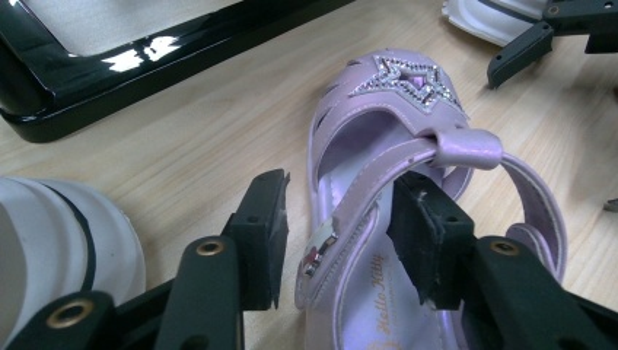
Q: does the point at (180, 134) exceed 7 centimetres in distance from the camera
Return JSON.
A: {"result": true}
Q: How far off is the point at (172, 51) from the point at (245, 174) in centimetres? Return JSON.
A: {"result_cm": 8.2}
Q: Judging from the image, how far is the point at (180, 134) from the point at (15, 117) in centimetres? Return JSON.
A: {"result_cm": 6.6}
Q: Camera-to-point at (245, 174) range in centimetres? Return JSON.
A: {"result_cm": 15.0}
